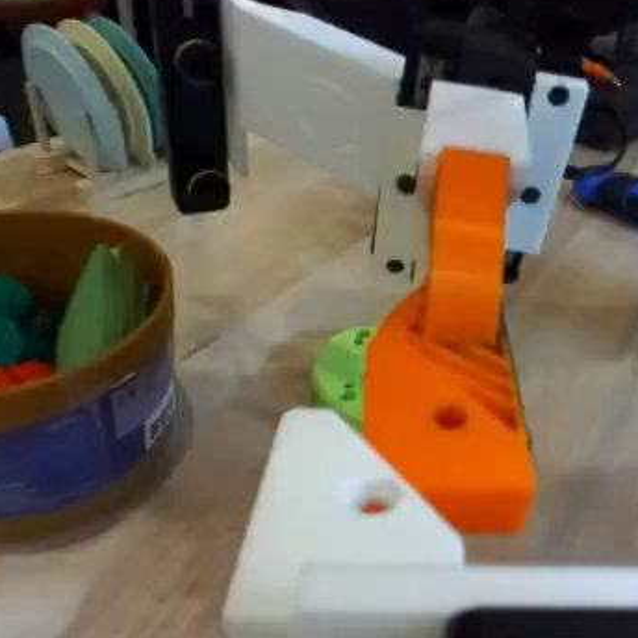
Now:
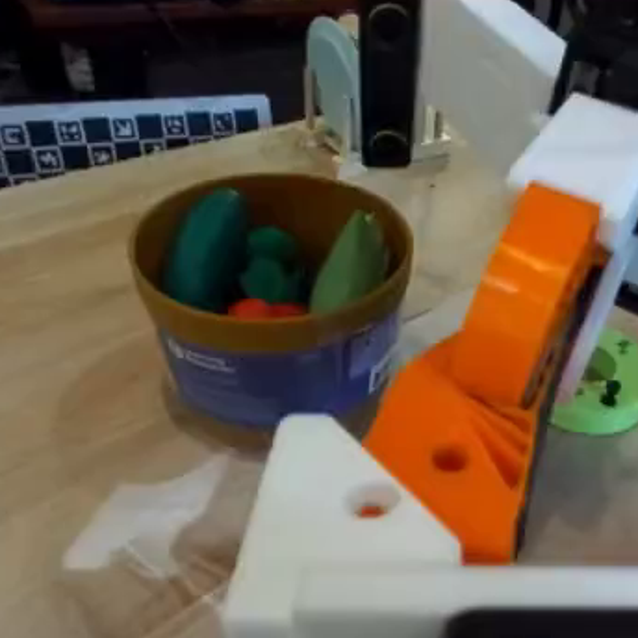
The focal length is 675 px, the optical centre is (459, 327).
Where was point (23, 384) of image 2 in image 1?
out of view
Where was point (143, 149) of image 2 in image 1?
out of view
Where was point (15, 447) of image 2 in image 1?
out of view
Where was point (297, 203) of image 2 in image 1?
[27, 242]
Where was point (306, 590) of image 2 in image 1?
on the gripper
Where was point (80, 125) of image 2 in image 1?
out of view
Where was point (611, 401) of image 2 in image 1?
hidden
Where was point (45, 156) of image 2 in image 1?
out of view
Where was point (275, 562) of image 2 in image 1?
on the gripper
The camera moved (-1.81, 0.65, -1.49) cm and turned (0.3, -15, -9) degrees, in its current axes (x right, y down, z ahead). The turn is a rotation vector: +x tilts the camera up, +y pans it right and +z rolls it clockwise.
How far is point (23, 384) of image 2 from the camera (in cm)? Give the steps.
Match in image 1: out of view, so can't triangulate
Depth ≈ 37.7 cm
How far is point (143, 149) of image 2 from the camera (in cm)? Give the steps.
Match in image 1: out of view, so can't triangulate
Depth ≈ 147.4 cm
